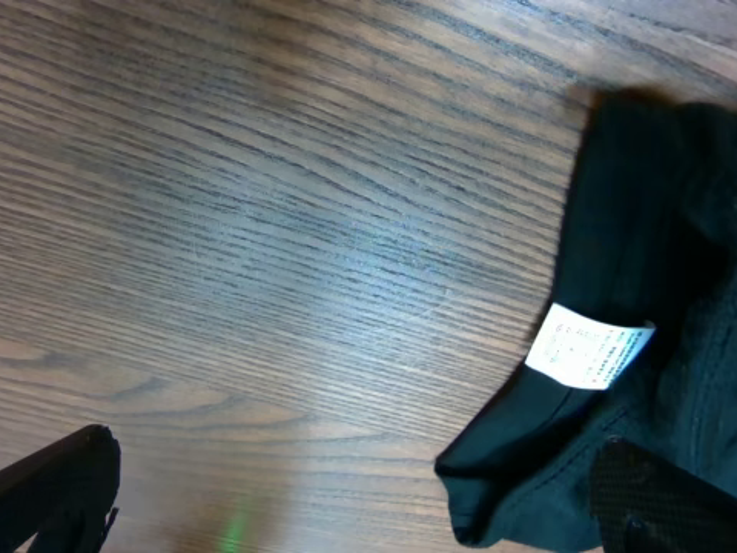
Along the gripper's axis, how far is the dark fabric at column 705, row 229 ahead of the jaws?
59 mm
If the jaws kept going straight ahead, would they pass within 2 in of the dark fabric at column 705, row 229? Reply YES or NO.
NO
